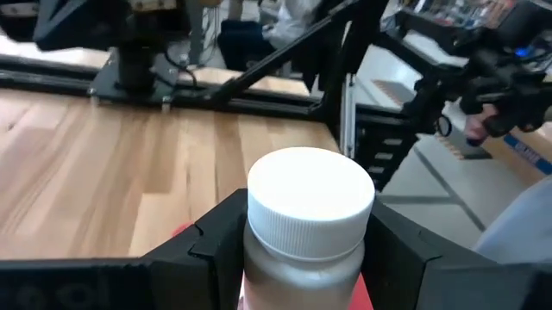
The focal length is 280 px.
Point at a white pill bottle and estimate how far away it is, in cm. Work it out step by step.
Pixel: (309, 186)
Endpoints: (245, 228), (365, 229)
Size in pixels = √((365 − 245)² + (229 − 228)²) = 120 px
Real size ≈ 3.6 cm
Distance from the camera = focal length × real size ÷ size in pixels = 280 × 3.6 ÷ 120 = 8.4 cm
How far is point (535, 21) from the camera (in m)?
0.457
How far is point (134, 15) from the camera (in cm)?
26.7
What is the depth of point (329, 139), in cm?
54.0
